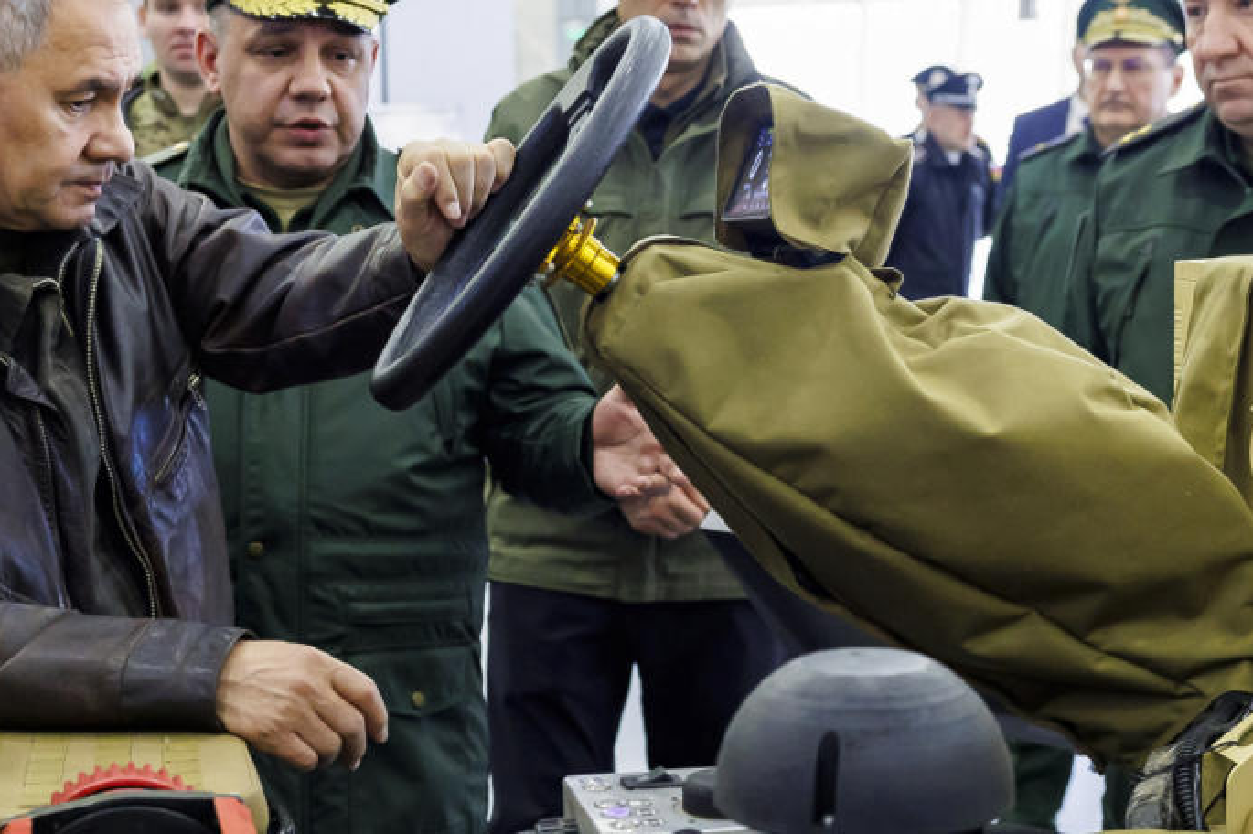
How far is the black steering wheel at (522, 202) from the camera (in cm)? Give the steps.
Edges: (661, 21), (388, 410)
True size ≈ 31.8 cm
Size in pixels = √((661 − 388)² + (410 − 21)²) = 475 px
Focal length ≈ 1800 px
Distance from the camera = focal length × true size / size in pixels = 1800 × 31.8 / 475 = 120.5 cm
